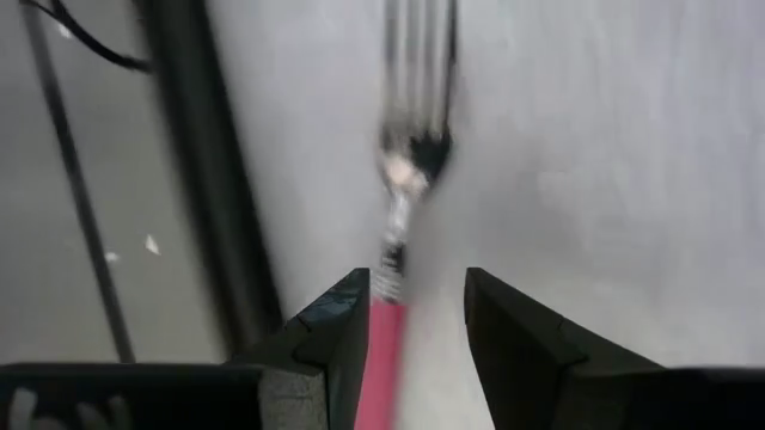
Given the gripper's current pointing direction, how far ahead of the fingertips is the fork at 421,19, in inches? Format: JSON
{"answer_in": 1.2}
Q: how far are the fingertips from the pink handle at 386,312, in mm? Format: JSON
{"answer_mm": 24}
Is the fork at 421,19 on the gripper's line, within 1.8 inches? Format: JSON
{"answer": false}
